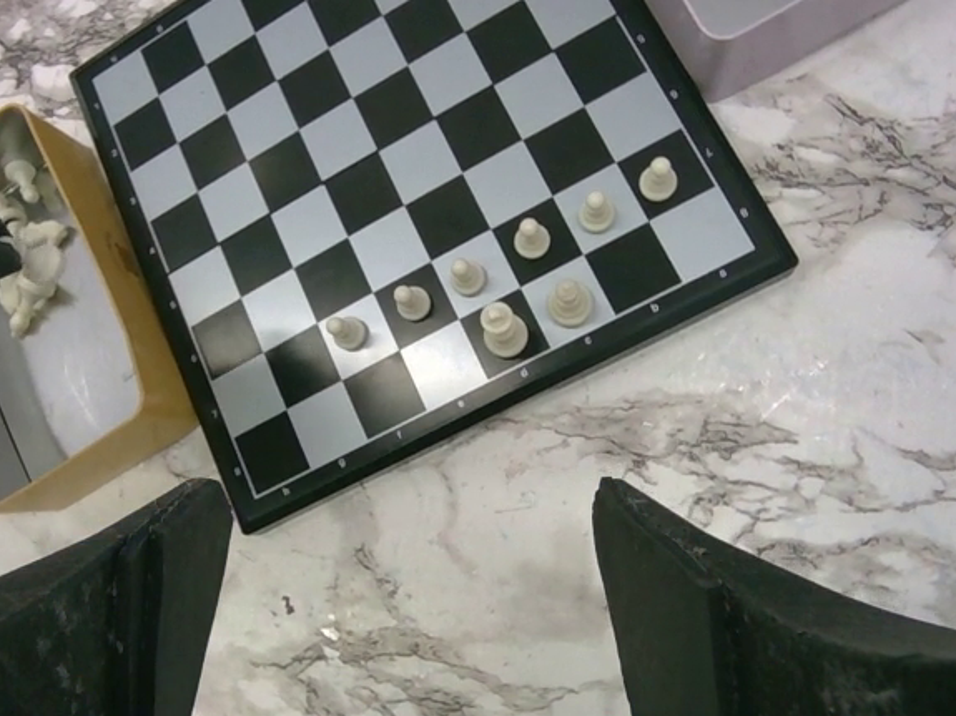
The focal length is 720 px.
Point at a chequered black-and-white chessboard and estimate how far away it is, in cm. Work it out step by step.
Pixel: (338, 137)
Edges: (155, 297), (668, 47)
Span in the image = √((668 − 155)² + (297 − 47)²) = 571 px
Actual span ≈ 27.7 cm
Distance from the camera = focal length × actual span / span in the image = 720 × 27.7 / 571 = 34.9 cm
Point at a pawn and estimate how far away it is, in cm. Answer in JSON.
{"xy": [660, 178], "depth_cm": 30.5}
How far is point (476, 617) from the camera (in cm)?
33.6
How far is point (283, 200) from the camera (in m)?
0.36
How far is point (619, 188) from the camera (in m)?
0.32
